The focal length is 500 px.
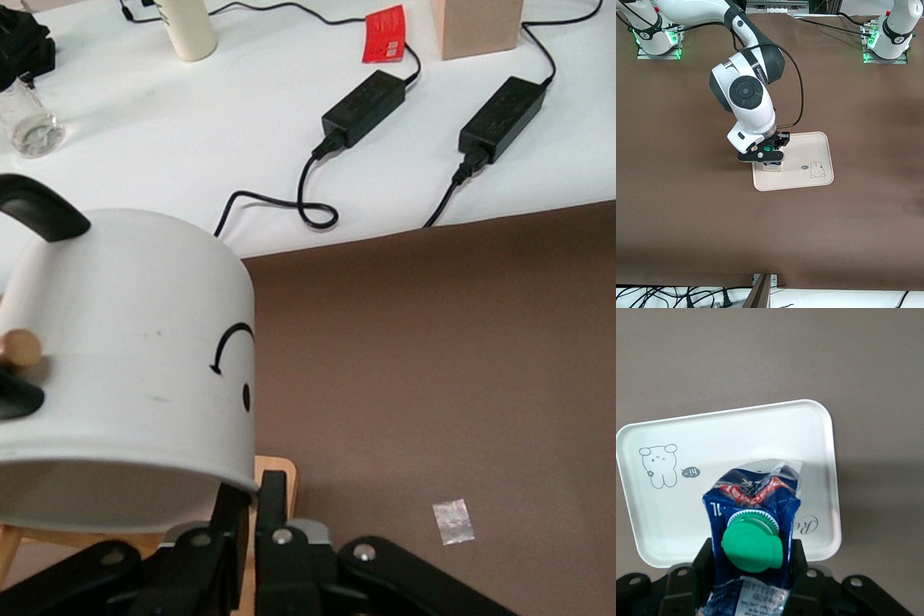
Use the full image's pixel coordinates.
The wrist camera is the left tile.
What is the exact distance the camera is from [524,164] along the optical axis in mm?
550

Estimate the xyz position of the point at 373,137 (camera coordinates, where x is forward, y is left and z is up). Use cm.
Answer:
(61.0, -8.0, 20.7)

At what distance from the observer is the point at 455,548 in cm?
36.8

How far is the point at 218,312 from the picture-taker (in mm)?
149

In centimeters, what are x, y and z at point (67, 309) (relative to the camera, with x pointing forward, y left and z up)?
(13.2, 6.5, -0.1)

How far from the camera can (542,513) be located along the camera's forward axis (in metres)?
0.371

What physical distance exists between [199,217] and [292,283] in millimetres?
161

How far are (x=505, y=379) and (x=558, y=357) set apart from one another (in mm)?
49

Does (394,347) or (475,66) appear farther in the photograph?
(475,66)

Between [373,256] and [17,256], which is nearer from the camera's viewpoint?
[373,256]

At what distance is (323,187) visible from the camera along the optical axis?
1.911 ft

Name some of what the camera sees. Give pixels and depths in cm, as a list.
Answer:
- stand peg (25,349): 11.7 cm

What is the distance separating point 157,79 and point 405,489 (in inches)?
26.86

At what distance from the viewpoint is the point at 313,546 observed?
4.73 inches

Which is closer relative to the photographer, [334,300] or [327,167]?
[334,300]

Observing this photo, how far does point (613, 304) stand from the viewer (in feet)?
1.461

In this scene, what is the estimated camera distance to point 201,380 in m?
0.134

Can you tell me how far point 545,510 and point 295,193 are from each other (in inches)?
15.79
